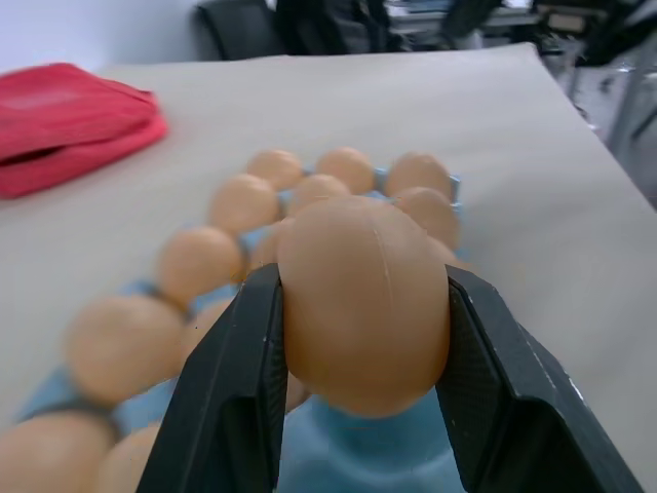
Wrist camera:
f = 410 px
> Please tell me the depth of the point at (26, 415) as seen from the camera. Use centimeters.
12.8
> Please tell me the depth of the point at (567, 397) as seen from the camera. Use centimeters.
6.1
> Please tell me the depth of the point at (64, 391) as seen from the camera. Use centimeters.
13.4
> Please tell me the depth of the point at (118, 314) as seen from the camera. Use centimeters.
14.6
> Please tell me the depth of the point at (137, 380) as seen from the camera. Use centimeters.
13.6
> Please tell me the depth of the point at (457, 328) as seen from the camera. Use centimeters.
7.7
